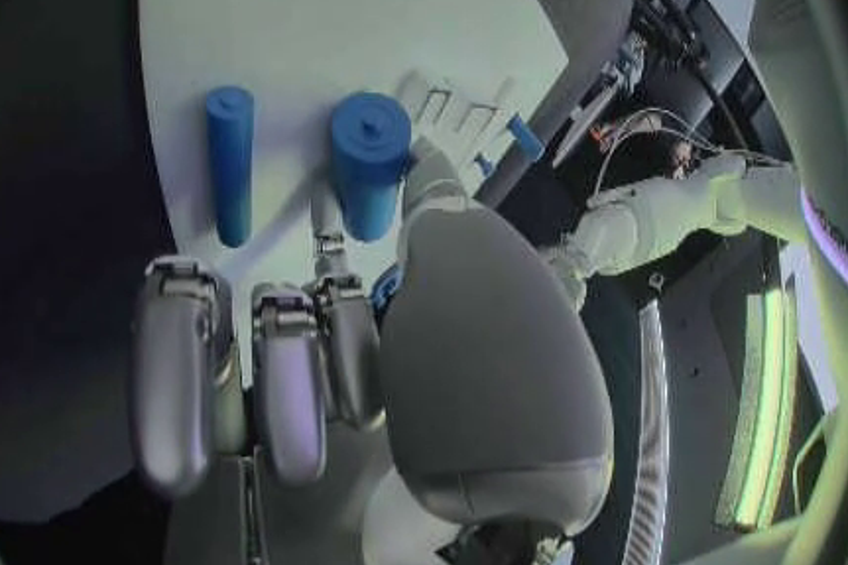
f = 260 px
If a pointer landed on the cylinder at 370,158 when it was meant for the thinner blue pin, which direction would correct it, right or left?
left
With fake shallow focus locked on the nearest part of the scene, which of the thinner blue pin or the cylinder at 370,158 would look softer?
the cylinder
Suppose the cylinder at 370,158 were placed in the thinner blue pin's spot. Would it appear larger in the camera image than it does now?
yes
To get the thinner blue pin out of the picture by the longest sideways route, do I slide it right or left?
right
